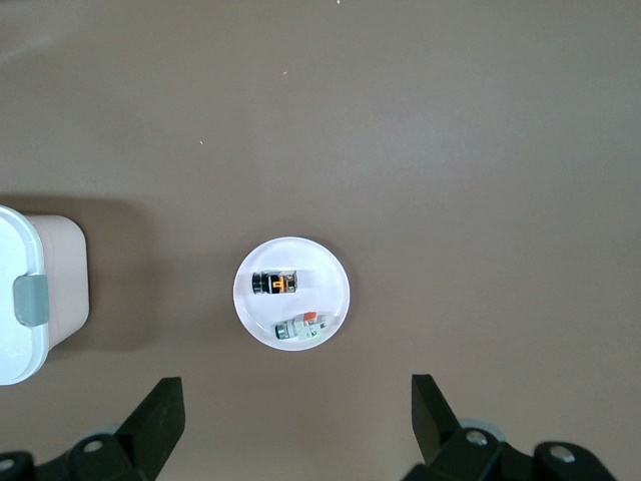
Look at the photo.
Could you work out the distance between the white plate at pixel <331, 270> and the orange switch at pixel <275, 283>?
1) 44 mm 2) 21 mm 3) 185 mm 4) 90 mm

4

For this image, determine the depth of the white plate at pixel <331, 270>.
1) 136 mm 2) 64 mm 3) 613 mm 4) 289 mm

3

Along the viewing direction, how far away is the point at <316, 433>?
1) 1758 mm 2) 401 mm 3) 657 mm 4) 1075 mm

3

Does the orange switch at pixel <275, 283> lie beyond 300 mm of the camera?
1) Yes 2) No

1

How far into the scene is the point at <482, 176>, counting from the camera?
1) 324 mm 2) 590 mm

2

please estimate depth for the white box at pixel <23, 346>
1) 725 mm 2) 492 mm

2

